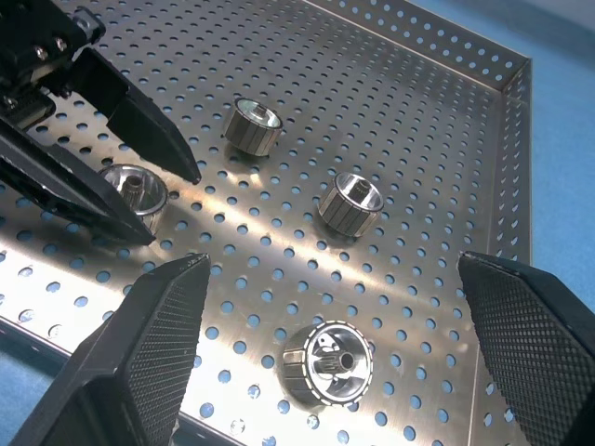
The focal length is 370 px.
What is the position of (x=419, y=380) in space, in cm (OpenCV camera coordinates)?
(6.8, 8.5, 19.5)

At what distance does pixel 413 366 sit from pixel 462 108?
276mm

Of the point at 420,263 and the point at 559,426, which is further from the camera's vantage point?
the point at 420,263

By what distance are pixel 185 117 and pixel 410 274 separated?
7.38 inches

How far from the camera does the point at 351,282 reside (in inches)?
8.60

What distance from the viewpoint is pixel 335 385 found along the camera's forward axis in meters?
0.167

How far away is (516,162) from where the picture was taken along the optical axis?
29.9 cm

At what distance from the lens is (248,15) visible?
367 mm

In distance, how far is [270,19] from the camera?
371mm

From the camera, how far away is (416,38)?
389mm

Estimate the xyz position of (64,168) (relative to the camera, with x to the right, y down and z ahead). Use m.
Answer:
(-0.085, -0.020, 0.135)

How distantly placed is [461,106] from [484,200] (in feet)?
0.405

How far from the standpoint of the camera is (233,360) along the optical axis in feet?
0.577

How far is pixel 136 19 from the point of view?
31.2cm

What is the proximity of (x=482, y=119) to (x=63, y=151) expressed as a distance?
1.200 feet

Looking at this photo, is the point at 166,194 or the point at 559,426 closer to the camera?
the point at 559,426

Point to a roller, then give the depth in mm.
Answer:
(335,363), 161 mm

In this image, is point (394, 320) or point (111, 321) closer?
point (111, 321)
